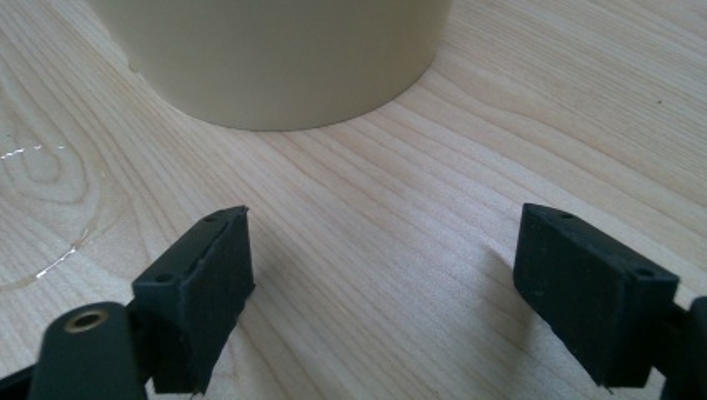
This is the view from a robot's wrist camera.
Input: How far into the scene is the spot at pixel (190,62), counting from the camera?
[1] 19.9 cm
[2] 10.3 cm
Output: [2] 10.3 cm
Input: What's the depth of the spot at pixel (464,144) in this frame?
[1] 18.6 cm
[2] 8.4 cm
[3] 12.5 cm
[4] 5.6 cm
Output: [3] 12.5 cm
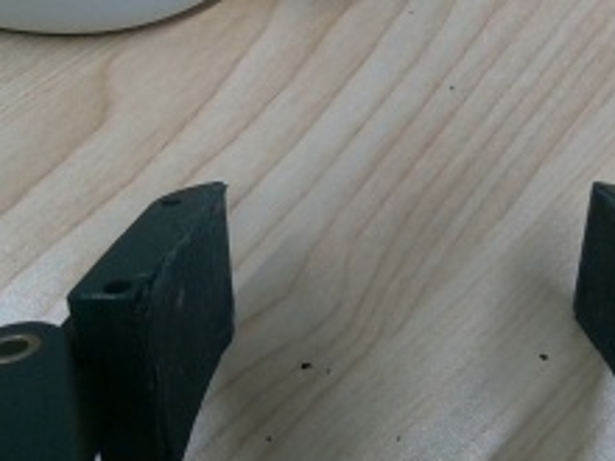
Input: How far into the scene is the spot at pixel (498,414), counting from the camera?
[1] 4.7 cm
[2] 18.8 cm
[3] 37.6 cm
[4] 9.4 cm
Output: [4] 9.4 cm
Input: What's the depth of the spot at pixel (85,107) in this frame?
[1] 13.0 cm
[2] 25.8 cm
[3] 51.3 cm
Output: [1] 13.0 cm
